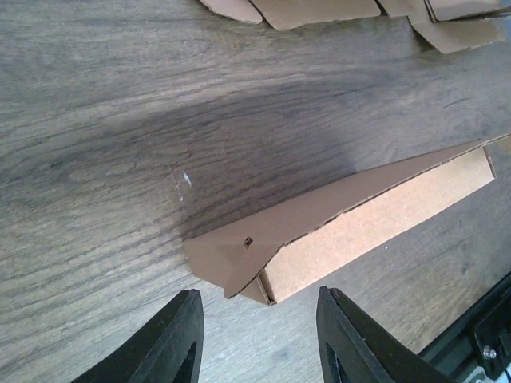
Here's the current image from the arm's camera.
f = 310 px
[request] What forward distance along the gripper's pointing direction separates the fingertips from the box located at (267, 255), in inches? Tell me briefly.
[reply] Looks like 0.9 inches.
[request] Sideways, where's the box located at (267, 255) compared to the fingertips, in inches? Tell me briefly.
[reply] 0.1 inches to the right, roughly.
